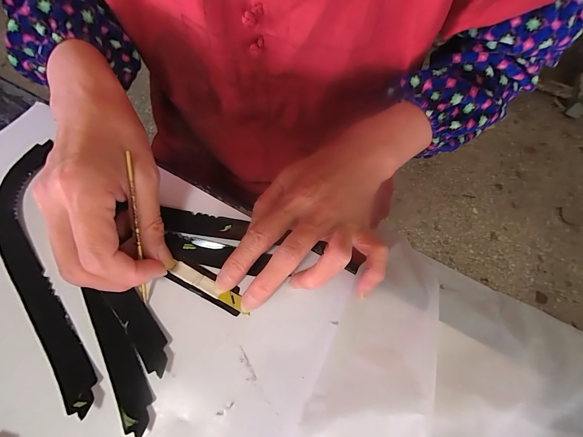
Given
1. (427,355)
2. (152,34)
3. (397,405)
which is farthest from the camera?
(152,34)

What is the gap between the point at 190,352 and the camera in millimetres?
195

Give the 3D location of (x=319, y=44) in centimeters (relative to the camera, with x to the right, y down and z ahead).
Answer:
(2.4, -14.5, 24.7)

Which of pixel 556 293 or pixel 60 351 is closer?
pixel 60 351

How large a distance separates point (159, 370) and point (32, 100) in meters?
0.268

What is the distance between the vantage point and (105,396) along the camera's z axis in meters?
0.180

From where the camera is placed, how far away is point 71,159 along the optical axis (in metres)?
0.158

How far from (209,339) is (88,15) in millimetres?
260

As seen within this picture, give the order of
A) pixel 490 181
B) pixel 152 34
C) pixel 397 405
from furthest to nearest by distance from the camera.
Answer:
pixel 490 181 → pixel 152 34 → pixel 397 405

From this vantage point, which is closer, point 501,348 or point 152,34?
point 501,348

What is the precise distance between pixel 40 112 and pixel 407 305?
360 mm

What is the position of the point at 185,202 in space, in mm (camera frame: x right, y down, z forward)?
(-85, -13, 238)

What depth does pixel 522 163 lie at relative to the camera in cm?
131.4

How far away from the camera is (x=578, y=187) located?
1.293 m

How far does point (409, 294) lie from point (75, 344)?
0.230 metres

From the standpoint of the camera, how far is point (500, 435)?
177 mm

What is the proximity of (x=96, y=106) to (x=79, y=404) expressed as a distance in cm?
17.8

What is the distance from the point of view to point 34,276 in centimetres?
20.6

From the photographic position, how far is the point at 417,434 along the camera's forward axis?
165mm

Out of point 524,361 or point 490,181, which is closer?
point 524,361

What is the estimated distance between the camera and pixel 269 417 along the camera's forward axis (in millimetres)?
183

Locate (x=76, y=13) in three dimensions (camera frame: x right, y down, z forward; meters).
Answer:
(-0.163, -0.156, 0.225)

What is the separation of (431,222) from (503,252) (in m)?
0.280
